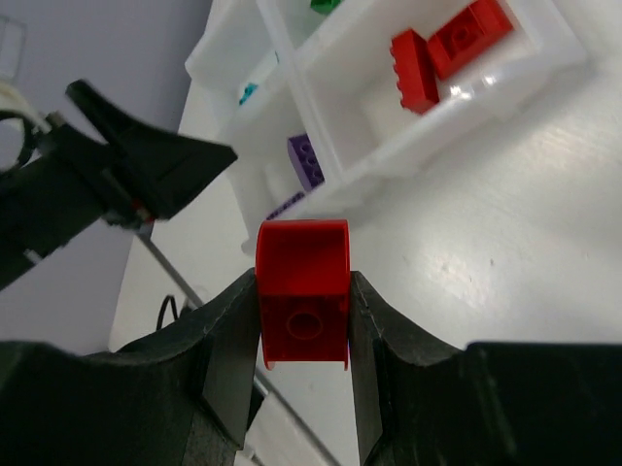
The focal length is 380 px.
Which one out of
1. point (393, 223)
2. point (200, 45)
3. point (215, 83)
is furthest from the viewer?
point (215, 83)

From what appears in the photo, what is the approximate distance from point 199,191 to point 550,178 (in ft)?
0.859

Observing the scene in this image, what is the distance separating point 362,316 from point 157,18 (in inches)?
23.71

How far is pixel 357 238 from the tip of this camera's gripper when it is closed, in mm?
246

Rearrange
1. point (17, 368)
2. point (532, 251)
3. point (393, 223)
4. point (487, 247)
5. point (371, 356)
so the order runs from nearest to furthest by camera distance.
point (17, 368)
point (371, 356)
point (532, 251)
point (487, 247)
point (393, 223)

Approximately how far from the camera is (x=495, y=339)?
0.308 metres

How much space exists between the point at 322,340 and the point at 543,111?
25.3cm

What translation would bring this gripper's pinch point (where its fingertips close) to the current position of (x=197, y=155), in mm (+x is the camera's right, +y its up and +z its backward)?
(-85, 75, -135)

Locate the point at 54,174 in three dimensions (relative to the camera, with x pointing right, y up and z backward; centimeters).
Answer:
(-17.1, 3.7, -24.5)

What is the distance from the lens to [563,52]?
0.239 metres

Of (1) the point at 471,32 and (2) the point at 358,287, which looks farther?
(1) the point at 471,32

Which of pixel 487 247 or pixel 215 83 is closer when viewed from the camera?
pixel 487 247

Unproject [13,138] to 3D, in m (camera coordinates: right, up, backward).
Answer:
(-0.401, 0.122, -0.495)

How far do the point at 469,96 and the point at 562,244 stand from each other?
5.14 inches

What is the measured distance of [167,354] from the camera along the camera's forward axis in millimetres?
68

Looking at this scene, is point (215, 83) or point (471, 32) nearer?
point (471, 32)

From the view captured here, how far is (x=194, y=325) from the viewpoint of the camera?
0.090m

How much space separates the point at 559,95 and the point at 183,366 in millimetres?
313

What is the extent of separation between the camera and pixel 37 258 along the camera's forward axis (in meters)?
0.251

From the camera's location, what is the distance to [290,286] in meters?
0.131

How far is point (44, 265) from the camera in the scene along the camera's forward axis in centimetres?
61.2

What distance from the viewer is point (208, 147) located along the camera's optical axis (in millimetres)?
290

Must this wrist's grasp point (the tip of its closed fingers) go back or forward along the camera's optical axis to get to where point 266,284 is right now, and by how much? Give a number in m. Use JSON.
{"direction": "back", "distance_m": 0.019}

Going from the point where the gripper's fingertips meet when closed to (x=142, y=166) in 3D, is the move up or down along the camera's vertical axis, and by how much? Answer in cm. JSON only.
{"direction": "up", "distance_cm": 6.2}

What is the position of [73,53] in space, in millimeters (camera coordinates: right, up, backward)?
(-322, 233, -495)

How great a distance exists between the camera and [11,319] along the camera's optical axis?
62.1 cm

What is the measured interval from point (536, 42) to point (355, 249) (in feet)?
0.757
